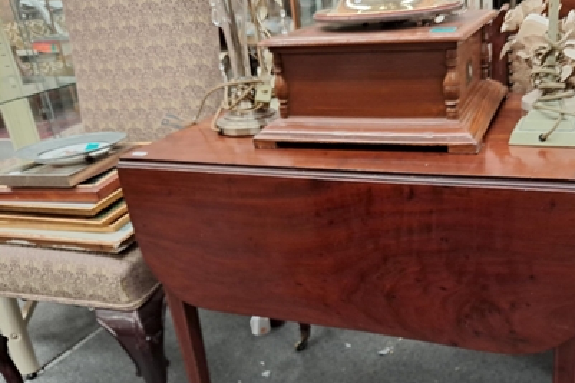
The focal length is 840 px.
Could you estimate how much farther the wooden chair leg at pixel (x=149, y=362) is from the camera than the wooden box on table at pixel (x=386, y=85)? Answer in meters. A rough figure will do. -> 0.3 m.
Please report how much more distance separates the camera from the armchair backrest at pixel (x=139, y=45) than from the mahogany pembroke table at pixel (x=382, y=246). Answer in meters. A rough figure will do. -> 0.6 m.
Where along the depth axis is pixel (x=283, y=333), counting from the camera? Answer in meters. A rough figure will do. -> 2.2 m.
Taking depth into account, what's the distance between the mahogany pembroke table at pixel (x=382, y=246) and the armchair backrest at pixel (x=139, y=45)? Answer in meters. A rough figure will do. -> 0.9 m.
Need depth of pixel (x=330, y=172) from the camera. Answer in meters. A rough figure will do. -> 1.3 m.
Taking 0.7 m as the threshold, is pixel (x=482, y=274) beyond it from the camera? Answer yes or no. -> Yes.
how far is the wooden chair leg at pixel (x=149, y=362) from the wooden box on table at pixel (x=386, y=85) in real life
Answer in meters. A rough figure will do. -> 0.7 m.
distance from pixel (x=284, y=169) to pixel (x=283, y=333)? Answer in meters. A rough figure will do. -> 0.9 m.
